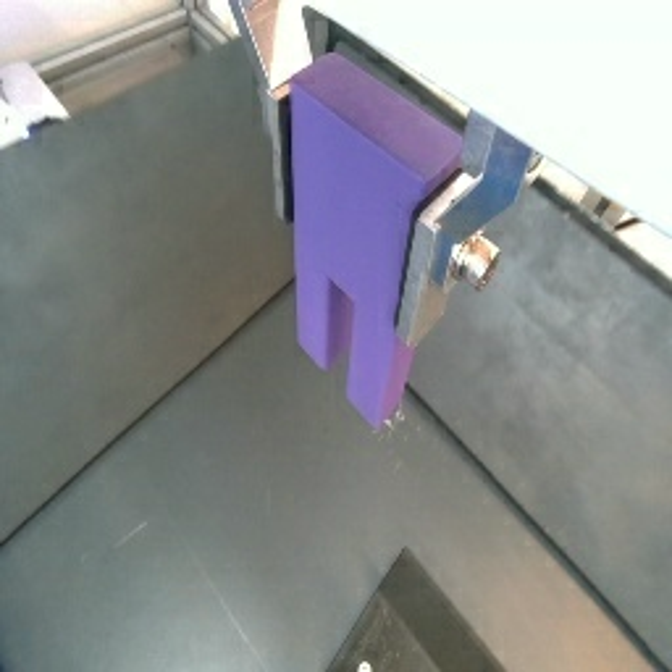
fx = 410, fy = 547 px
nearest pick (pixel (150, 389), pixel (402, 263)): pixel (402, 263)
pixel (203, 465) z-depth (meters): 0.403
pixel (654, 350) camera depth (meters): 0.367
